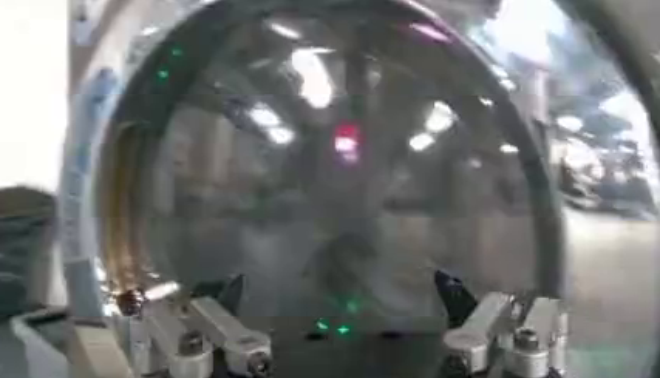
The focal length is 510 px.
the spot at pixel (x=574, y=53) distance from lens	35 centimeters
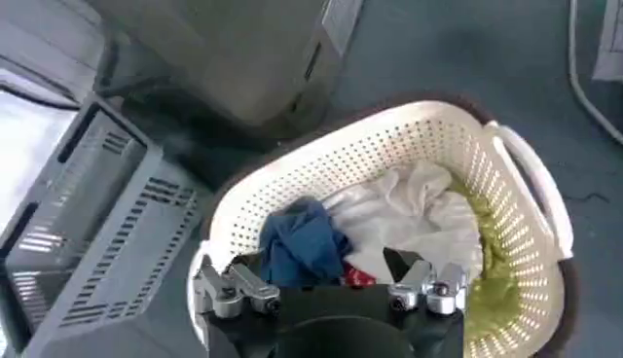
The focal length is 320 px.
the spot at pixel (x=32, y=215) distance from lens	73 centimeters
